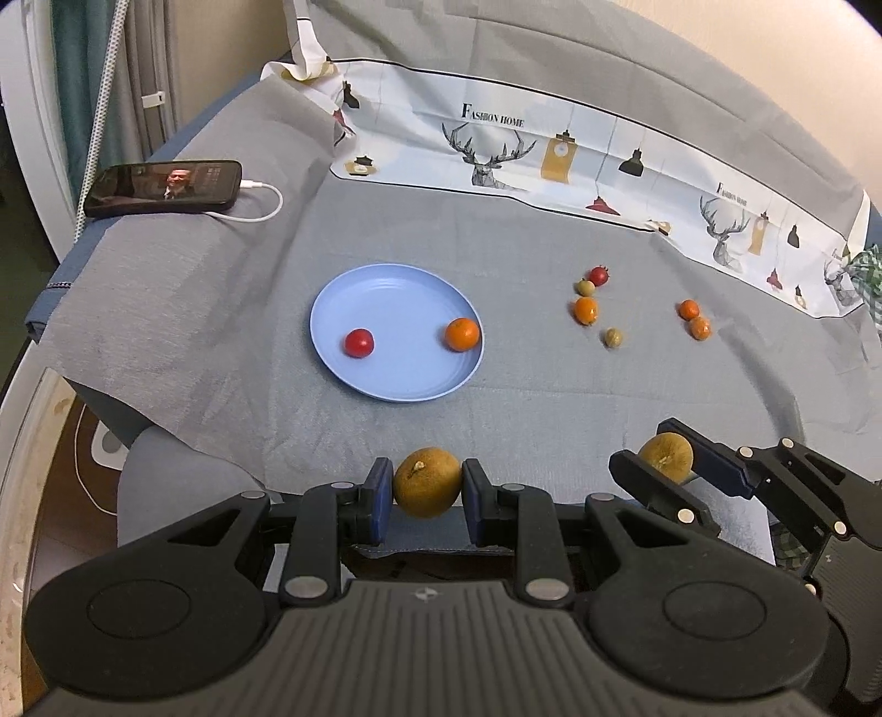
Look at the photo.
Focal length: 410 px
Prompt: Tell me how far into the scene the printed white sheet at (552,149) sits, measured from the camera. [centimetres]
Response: 70.5 cm

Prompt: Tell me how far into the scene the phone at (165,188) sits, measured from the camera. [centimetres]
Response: 29.5 cm

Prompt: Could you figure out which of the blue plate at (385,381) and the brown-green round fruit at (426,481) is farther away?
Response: The blue plate

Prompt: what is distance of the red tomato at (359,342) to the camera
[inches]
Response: 16.6 in

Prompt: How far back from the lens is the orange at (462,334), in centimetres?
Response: 45.2 cm

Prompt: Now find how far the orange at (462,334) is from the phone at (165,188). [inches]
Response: 13.7 in

